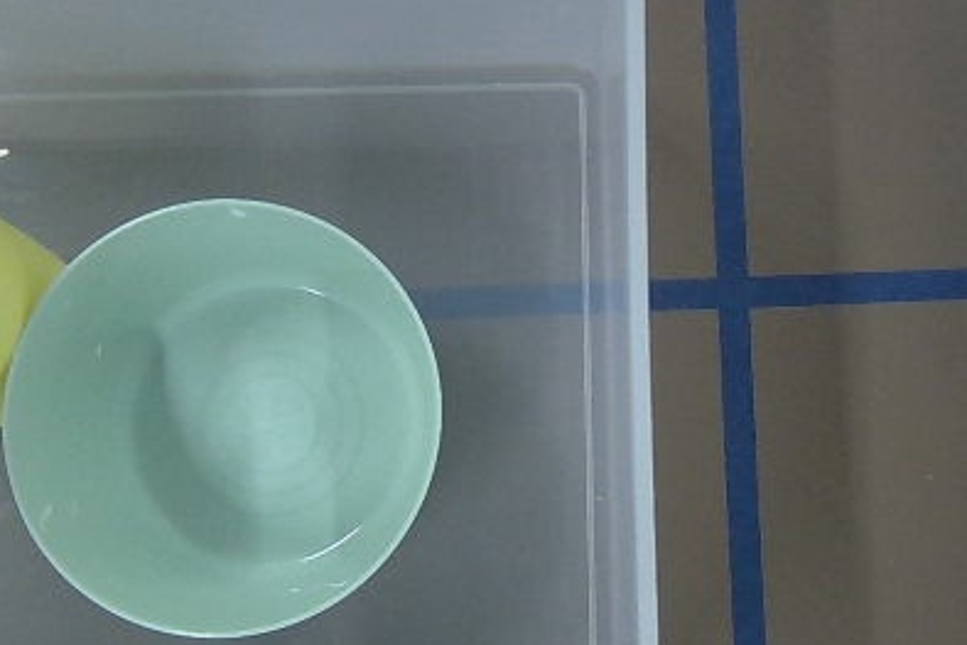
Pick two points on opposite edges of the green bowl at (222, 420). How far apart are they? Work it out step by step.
Real span ≈ 12.2 cm
Edge pixels: (220, 199), (220, 636)
Apparent span = 636 - 199 = 437 px
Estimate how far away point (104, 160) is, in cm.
36.6
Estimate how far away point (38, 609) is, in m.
0.352
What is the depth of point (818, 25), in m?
0.369
